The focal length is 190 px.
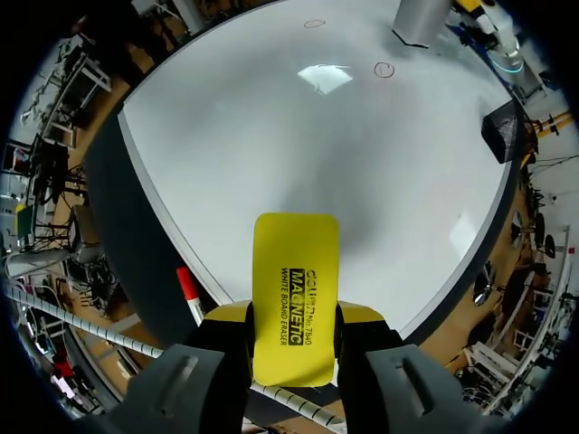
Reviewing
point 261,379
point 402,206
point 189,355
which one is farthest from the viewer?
point 402,206

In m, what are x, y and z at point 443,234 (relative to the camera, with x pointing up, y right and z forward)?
(-0.016, 0.176, 0.174)

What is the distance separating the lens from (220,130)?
188mm

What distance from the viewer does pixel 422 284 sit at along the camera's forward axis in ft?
0.570

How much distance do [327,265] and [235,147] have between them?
0.516ft

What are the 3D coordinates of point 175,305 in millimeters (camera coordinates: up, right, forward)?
(-105, -150, 188)

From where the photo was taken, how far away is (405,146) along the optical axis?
0.179m

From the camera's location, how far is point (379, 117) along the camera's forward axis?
0.181 metres

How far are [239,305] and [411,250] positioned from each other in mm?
177

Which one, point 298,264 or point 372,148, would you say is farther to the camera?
point 372,148

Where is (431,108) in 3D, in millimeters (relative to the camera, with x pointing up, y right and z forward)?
(158, 192, 178)

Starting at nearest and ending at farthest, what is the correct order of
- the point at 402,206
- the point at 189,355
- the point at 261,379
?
the point at 189,355 < the point at 261,379 < the point at 402,206

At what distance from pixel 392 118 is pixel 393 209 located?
0.110m

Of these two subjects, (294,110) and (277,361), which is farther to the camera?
(294,110)

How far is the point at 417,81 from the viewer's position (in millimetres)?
180

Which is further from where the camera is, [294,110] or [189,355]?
[294,110]

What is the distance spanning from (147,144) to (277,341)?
284mm

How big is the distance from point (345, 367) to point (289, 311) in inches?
1.57

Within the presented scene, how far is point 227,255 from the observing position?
0.183 meters

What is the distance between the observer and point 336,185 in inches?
7.11

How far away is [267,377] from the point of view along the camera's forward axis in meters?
0.079

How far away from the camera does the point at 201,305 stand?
7.21 inches

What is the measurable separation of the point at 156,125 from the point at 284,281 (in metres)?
0.273
